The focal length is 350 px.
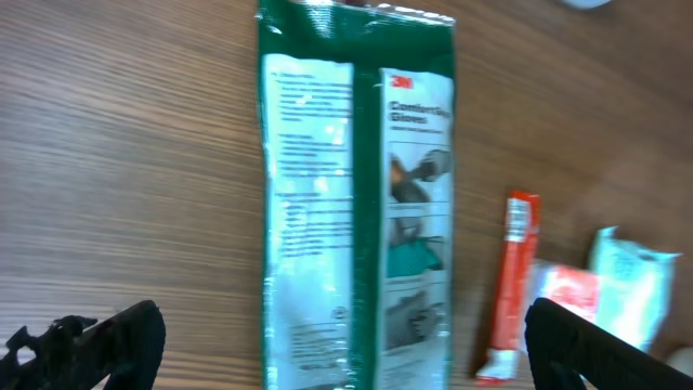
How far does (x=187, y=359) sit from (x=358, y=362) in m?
0.102

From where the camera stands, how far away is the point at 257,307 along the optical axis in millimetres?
215

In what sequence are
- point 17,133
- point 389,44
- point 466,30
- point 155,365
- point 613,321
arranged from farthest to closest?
1. point 613,321
2. point 466,30
3. point 389,44
4. point 17,133
5. point 155,365

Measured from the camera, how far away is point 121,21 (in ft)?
0.613

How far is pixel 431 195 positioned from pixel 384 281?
0.065m

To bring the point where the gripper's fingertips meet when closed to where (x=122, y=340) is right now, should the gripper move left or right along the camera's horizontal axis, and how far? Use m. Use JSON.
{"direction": "left", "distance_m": 0.045}

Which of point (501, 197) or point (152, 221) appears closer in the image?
point (152, 221)

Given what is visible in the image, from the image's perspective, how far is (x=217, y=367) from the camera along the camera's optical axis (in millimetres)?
209

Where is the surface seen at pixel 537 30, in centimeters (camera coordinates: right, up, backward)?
(15.2, 13.2, -27.9)

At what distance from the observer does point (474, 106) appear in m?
0.262

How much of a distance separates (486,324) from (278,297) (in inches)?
6.61

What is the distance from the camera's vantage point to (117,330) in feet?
0.238

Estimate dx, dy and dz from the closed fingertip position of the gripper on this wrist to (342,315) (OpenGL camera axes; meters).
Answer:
(-0.002, -0.040, -0.120)

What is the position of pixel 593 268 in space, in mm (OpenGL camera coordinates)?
(210, -61, -297)

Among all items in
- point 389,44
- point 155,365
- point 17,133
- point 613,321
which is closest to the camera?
point 155,365

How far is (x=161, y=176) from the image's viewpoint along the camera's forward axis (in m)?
0.196

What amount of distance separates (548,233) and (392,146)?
165 millimetres

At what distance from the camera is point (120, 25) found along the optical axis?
0.613ft

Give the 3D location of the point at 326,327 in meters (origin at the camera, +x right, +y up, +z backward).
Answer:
(-0.013, -0.079, -0.212)

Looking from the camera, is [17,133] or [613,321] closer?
[17,133]

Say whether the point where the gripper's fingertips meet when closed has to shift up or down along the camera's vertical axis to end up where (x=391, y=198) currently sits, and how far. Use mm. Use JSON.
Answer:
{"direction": "up", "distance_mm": 32}

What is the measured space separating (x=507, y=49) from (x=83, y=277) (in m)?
0.318

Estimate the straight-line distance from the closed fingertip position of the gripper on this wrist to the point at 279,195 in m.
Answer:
0.119

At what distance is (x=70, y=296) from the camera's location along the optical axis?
0.184 m

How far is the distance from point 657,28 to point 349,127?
32.8 centimetres

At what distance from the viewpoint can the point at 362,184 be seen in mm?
217

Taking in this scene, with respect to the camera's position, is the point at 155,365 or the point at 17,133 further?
the point at 17,133
